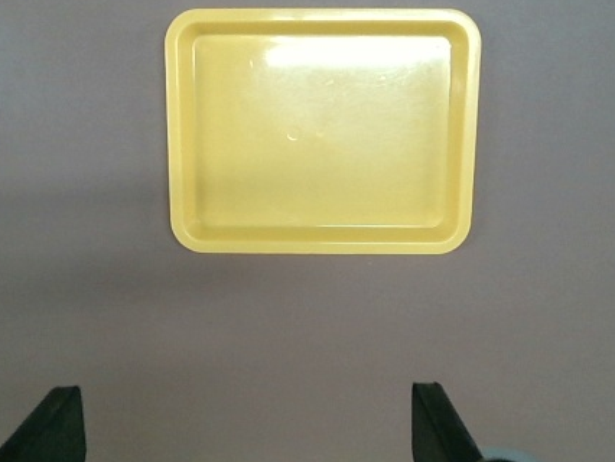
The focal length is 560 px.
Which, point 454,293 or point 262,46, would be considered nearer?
point 262,46

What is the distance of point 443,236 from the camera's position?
636 millimetres

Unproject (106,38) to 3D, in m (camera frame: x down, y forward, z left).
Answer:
(-0.213, 0.595, 0.223)

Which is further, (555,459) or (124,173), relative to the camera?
(555,459)

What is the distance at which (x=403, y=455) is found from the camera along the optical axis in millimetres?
716

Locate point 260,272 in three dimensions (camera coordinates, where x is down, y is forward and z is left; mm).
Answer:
(47, 659, 55)

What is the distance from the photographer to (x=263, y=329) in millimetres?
676

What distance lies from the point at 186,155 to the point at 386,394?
0.373 m

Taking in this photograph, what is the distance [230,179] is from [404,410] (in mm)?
352

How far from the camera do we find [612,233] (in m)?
0.653

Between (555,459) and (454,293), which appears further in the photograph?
(555,459)

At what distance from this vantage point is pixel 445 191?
25.15 inches

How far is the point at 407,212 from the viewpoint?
0.646 metres

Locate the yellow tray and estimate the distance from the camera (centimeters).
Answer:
(318, 19), 57.5 centimeters

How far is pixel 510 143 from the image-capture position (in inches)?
24.70

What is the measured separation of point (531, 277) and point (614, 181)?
14.2cm

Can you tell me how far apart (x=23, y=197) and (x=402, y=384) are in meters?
0.502

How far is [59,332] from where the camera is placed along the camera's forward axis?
2.214ft
